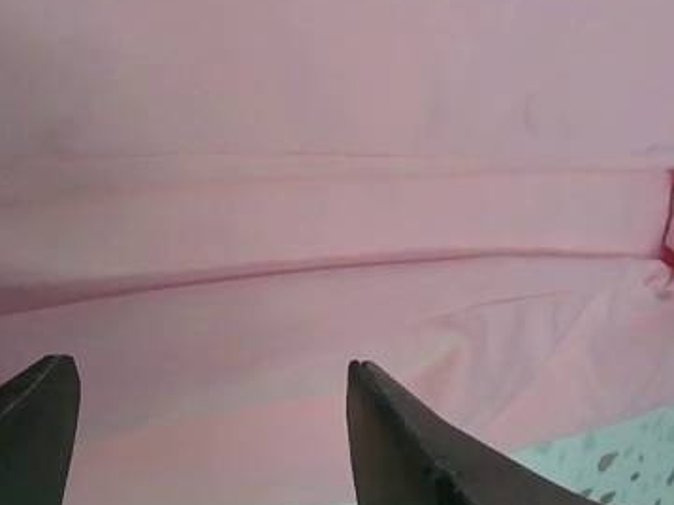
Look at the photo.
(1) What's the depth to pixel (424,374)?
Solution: 11.4 inches.
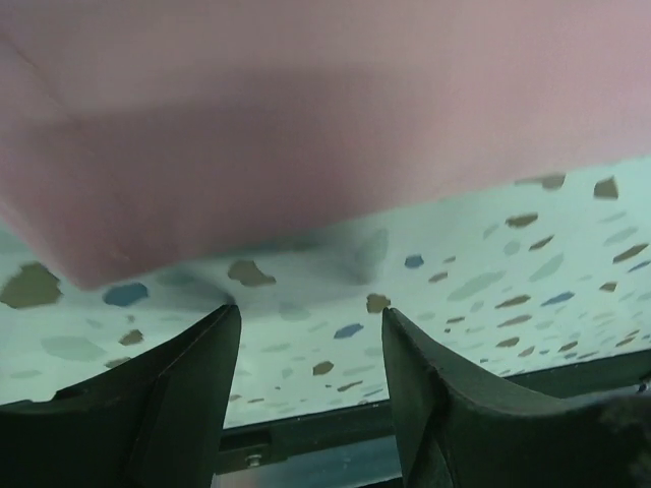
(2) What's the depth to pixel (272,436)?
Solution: 12.2 inches.
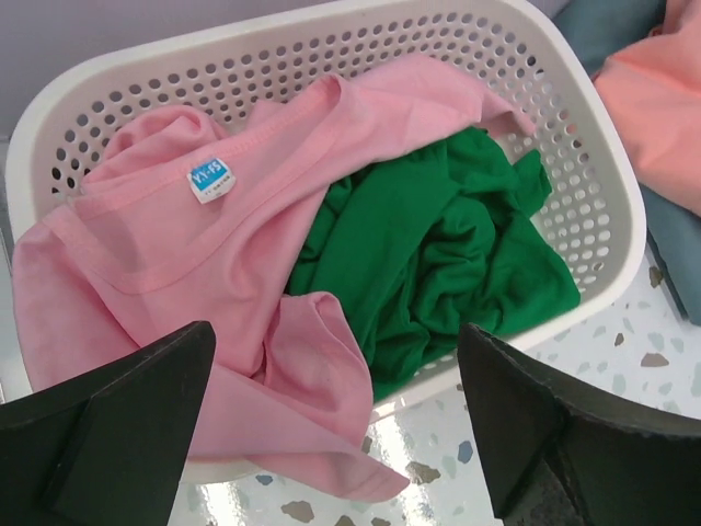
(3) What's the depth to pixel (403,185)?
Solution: 10.1 inches.
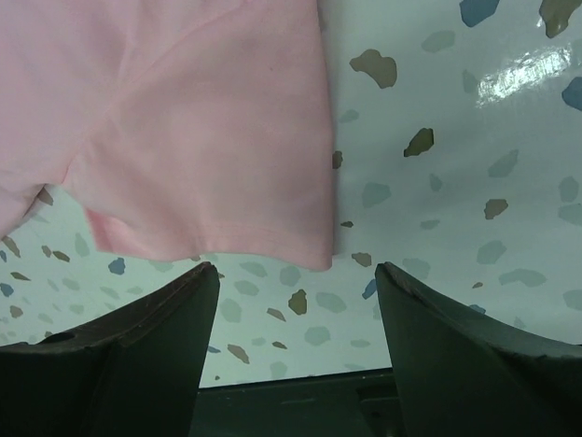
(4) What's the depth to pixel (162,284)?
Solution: 9.8 inches.
